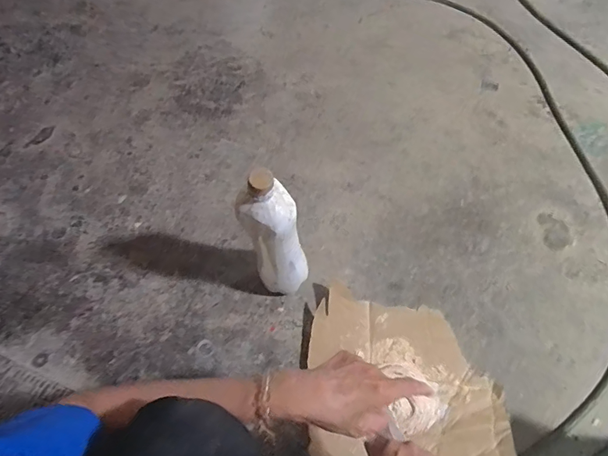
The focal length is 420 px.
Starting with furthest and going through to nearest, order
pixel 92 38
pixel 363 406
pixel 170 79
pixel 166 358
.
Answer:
pixel 92 38
pixel 170 79
pixel 166 358
pixel 363 406

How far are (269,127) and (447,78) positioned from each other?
0.421 m

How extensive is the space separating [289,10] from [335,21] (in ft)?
0.416

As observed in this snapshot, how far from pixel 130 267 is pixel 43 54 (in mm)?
680

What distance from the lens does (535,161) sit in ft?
2.780

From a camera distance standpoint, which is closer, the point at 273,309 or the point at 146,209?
the point at 273,309

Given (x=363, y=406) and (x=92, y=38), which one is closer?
(x=363, y=406)

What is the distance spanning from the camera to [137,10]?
108.8 cm

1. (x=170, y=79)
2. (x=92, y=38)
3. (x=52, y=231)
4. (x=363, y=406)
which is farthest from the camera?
(x=92, y=38)

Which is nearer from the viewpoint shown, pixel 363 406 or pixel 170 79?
pixel 363 406

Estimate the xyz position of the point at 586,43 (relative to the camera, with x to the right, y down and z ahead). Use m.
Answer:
(0.682, -0.444, 1.020)

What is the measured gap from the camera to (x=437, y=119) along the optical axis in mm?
908

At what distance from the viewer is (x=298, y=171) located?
85.2 cm

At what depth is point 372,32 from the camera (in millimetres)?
1044

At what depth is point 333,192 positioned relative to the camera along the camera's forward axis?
2.683 feet

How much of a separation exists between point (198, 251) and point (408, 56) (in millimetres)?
668

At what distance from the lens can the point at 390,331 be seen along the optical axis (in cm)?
68.0

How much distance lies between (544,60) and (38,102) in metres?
1.178

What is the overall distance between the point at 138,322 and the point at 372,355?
388mm

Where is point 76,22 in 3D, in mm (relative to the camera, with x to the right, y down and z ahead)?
(-600, -541, 1118)

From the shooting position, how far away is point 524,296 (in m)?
0.709

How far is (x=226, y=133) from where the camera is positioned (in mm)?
909

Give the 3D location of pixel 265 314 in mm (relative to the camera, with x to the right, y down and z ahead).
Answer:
(-65, 146, 713)
